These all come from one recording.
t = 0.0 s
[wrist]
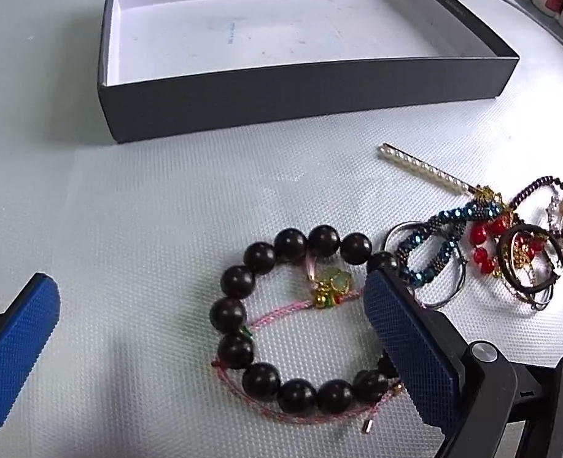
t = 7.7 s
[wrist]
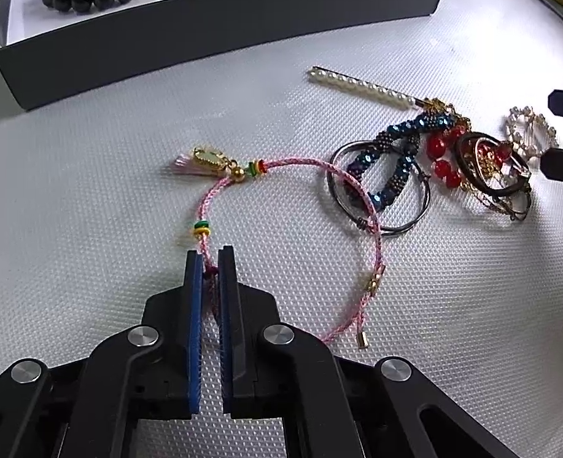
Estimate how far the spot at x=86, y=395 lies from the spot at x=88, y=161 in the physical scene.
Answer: about 11.9 centimeters
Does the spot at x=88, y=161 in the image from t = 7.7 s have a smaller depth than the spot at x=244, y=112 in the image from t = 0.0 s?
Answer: yep
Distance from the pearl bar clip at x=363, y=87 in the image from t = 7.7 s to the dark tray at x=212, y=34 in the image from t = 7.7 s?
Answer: about 8.3 centimeters
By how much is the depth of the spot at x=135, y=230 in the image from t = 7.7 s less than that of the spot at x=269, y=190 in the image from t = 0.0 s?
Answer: 5.5 centimeters
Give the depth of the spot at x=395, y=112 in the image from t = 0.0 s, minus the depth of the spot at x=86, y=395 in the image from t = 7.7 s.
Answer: 18.0 centimeters
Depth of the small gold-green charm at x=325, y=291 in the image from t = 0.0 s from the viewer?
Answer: about 16.1 centimeters
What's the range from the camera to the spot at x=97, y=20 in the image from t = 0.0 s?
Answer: about 25.6 centimeters
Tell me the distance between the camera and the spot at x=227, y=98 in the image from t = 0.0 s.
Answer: about 18.6 centimeters
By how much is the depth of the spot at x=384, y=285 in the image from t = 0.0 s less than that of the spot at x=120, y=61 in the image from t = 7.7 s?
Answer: 4.9 centimeters
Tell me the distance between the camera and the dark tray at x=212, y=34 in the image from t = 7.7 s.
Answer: about 17.1 centimeters
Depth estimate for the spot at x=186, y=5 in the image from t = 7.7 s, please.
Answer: about 14.8 centimeters
